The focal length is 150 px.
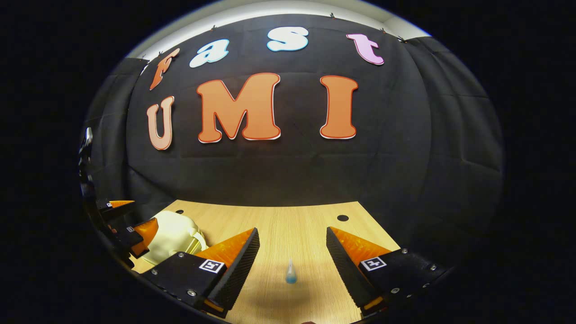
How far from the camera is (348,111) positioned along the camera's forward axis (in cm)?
50.4

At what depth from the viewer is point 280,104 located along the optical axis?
49.1cm

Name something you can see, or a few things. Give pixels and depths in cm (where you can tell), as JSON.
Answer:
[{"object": "blue tube", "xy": [290, 273], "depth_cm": 29.3}, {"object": "wooden table", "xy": [279, 225], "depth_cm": 53.4}, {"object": "suitcase", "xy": [173, 236]}]

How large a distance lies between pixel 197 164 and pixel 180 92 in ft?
1.365

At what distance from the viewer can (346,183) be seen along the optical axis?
62.5cm

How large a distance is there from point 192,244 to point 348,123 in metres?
0.729

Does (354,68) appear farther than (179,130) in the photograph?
No

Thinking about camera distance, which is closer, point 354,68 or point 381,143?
point 354,68

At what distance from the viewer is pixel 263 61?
1.387ft

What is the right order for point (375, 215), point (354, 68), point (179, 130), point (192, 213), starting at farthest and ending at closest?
point (375, 215) → point (192, 213) → point (179, 130) → point (354, 68)

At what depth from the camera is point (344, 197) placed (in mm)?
656

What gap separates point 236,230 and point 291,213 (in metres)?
0.252

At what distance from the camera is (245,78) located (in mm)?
446

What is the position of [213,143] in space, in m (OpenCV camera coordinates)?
(-0.319, -0.107, 0.547)

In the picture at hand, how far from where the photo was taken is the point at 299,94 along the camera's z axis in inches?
18.81

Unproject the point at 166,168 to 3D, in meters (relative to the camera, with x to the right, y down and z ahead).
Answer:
(-0.674, 0.015, 0.587)

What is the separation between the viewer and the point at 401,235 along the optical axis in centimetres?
59.3

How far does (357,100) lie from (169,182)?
3.446 feet
